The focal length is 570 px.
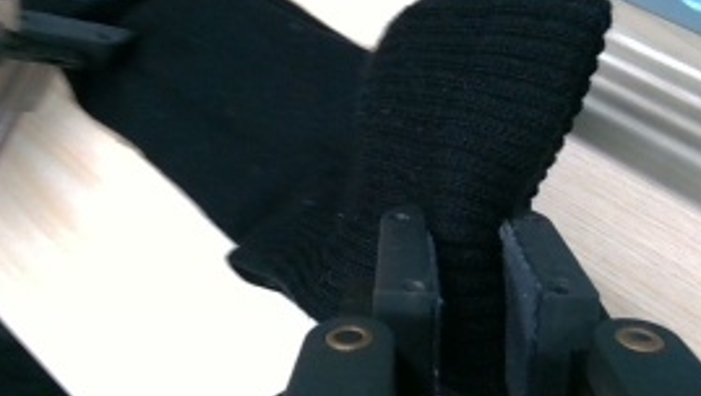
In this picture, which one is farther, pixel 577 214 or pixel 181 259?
pixel 181 259

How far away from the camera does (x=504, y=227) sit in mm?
91

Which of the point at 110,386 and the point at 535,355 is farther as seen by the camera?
the point at 110,386

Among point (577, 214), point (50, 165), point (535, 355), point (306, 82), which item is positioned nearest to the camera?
point (535, 355)

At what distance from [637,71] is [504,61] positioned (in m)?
0.100

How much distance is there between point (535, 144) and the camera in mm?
91

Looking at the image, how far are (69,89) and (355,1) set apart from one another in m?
0.142

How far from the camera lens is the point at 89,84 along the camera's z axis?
25.0 cm

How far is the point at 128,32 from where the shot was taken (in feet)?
0.784

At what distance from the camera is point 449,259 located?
0.311 ft

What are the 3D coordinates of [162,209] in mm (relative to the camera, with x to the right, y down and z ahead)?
(-75, 5, 239)

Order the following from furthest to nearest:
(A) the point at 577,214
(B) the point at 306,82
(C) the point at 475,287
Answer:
(B) the point at 306,82 > (A) the point at 577,214 > (C) the point at 475,287

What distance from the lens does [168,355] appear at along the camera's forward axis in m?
0.226

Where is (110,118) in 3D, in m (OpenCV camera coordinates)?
(-0.097, -0.032, 0.244)

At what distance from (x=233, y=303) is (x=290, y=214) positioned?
0.154 ft

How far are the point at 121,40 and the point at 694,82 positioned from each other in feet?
0.686

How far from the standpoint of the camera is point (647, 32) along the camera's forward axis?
170 millimetres

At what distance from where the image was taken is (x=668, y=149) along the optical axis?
163 mm

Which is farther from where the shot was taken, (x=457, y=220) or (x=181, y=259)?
(x=181, y=259)

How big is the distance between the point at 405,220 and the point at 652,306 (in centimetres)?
10.4

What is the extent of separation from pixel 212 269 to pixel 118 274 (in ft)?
0.151

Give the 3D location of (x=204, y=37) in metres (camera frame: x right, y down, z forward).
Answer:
(-0.057, -0.063, 0.233)

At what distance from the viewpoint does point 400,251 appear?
3.35 inches
